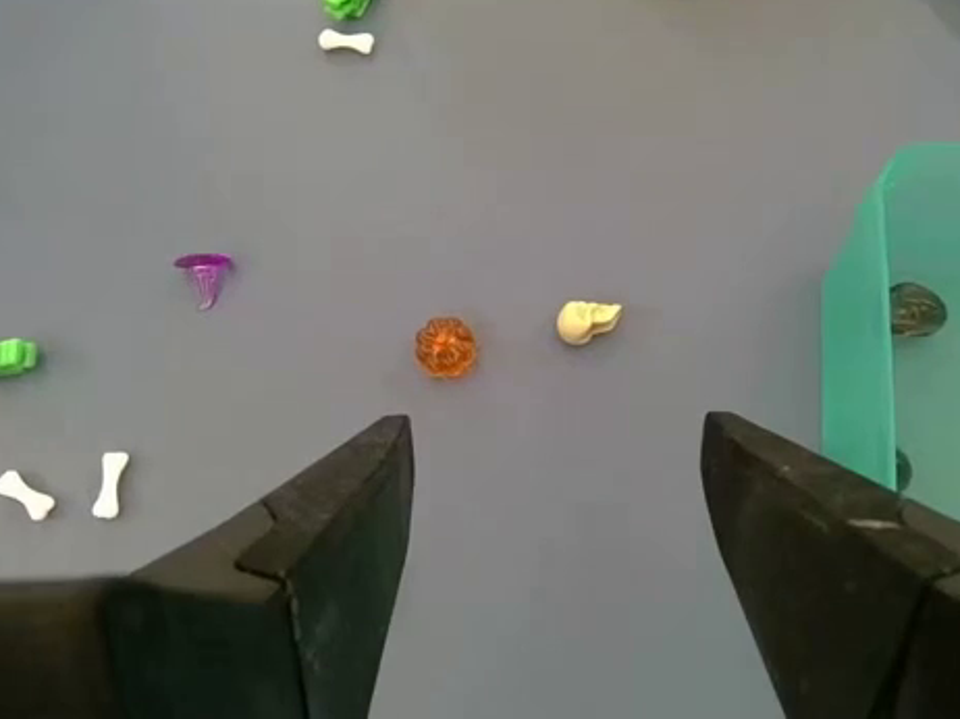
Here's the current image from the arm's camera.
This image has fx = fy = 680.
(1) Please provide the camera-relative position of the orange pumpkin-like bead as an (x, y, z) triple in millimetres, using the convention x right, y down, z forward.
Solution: (-19, 1, 259)
